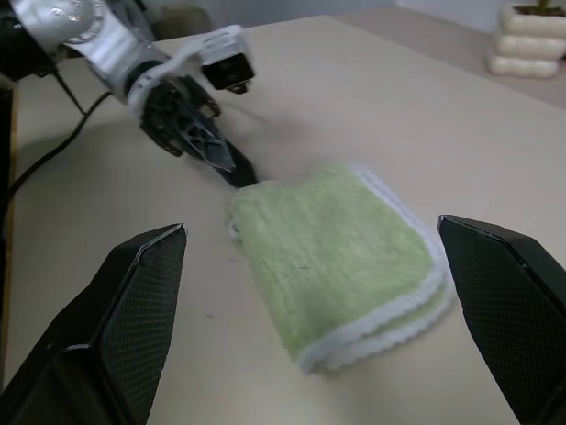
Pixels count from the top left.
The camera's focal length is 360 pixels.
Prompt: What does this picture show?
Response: A folded light green cloth with a white fuzzy edge lies on a pale table, with a robot arm reaching its corner and two dark gripper fingers in the foreground.

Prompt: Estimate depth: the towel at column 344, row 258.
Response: about 235 mm

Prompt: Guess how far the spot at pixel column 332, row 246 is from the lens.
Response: about 243 mm

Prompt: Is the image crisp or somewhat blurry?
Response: Somewhat blurry

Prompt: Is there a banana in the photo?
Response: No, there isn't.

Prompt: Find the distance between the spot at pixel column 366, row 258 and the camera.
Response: about 234 mm

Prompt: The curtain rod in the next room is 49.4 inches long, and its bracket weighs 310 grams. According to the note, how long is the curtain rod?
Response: The curtain rod is 49.4 inches long.

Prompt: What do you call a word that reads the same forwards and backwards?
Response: A palindrome

